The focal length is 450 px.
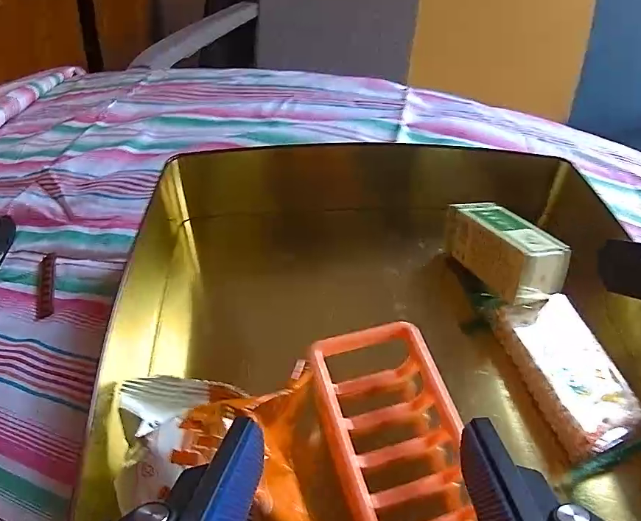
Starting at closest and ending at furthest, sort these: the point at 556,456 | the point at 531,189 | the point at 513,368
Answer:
the point at 556,456
the point at 513,368
the point at 531,189

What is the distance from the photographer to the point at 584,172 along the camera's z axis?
367 millimetres

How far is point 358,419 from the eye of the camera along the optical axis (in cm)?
18.0

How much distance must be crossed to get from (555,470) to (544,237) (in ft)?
0.380

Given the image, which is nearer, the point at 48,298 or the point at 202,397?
the point at 202,397

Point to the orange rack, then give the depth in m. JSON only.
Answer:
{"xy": [408, 469], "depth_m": 0.169}

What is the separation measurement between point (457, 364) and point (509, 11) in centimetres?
87.3

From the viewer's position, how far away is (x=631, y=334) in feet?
0.682

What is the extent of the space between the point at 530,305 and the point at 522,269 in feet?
0.073

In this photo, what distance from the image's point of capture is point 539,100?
85.7 cm

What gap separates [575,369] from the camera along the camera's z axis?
17.7 centimetres

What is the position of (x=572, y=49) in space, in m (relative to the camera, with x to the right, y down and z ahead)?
(0.516, -0.463, 0.776)

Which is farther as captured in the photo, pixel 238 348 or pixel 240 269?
pixel 240 269

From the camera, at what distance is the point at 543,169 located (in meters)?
0.278

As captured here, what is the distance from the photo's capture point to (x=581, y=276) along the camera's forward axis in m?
0.254

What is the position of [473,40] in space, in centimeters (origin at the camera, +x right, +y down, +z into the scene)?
(31.0, -47.4, 84.2)

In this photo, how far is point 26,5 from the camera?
77.1 cm

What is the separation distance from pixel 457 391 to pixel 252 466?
130 mm
